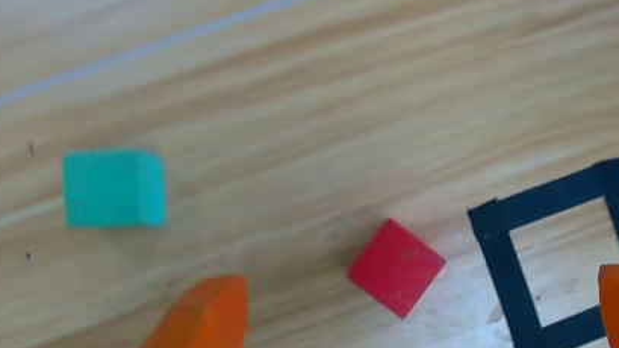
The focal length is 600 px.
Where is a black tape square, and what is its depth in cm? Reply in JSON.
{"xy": [606, 179], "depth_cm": 36.4}
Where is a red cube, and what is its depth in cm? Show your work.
Location: (397, 268)
Endpoints: (366, 246), (426, 290)
Size in the image = sqrt((426 - 366)**2 + (290 - 246)**2) = 74 px
Real size ~ 4.0 cm
Depth = focal length * real size / size in the image = 600 * 4.0 / 74 = 32.4 cm
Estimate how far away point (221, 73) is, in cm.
35.3
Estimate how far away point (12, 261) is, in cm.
35.1
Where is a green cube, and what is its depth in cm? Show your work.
Location: (114, 189)
Endpoints: (64, 189), (164, 189)
Size in the image = 164 - 64 = 100 px
Real size ~ 5.2 cm
Depth = focal length * real size / size in the image = 600 * 5.2 / 100 = 31.2 cm
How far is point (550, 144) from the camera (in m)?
0.362
